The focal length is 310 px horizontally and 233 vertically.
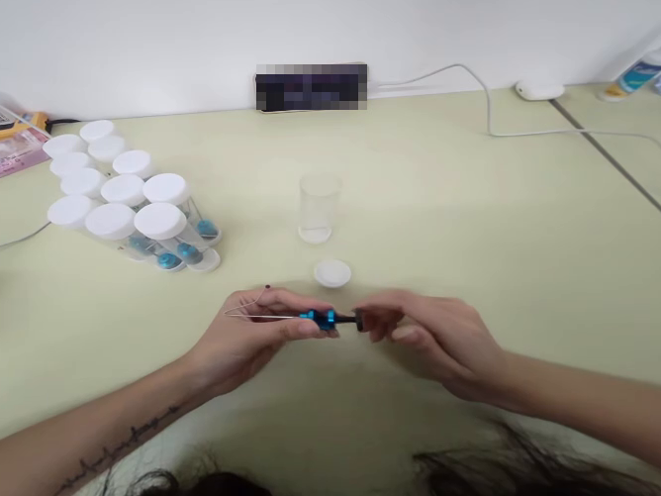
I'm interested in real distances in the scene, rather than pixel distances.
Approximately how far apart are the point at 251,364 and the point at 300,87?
432 millimetres

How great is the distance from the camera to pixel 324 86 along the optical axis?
1.311 feet

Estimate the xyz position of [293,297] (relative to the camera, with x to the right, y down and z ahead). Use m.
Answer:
(-0.031, 0.050, 0.257)

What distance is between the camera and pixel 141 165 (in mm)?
222

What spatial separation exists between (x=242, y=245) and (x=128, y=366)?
184 mm

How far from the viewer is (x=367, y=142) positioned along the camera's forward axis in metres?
0.41

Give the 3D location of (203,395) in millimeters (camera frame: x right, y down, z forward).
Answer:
(-98, 147, 251)

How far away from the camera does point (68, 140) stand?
0.22 m

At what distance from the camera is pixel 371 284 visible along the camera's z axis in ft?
1.09

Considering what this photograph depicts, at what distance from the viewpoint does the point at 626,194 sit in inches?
16.01

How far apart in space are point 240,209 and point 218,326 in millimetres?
176

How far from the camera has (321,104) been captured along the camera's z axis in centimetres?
40.6

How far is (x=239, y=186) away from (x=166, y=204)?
0.18 m

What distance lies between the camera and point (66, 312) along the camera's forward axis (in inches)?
11.35

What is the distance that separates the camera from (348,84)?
40.7 cm

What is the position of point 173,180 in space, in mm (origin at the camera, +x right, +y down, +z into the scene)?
(-120, -68, 215)
